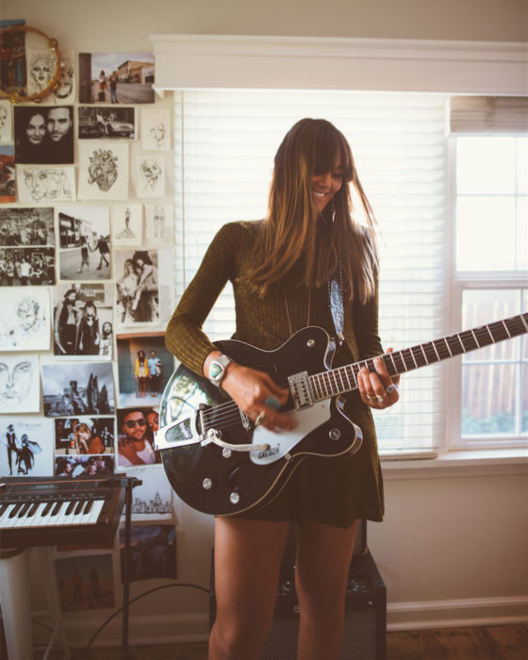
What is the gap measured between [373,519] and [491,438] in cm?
120

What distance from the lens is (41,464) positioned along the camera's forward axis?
1830 mm

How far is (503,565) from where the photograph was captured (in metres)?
1.99

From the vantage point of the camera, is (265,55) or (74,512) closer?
(74,512)

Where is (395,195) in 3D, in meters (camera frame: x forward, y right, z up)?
(1.88, 0.57, 0.58)

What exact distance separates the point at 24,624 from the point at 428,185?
2.23m

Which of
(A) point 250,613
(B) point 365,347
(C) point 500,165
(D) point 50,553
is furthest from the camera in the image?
(C) point 500,165

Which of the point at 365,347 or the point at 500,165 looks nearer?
the point at 365,347

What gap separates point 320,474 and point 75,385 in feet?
3.90

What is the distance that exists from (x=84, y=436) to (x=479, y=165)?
2.14 m

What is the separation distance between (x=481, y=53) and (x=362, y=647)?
232cm

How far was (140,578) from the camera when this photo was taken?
184 centimetres

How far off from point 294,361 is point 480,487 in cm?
141

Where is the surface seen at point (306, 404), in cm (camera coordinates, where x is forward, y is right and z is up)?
(107, 11, -18)

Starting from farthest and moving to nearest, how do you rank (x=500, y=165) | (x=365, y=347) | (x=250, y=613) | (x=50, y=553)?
(x=500, y=165)
(x=50, y=553)
(x=365, y=347)
(x=250, y=613)

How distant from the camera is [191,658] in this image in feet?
5.81

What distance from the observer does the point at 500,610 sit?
196 centimetres

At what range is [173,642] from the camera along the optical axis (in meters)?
1.87

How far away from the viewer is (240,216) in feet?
6.08

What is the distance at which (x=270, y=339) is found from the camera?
1.14m

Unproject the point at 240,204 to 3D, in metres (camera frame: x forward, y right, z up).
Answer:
(1.85, -0.10, 0.53)

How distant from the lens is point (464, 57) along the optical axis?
1.77 m
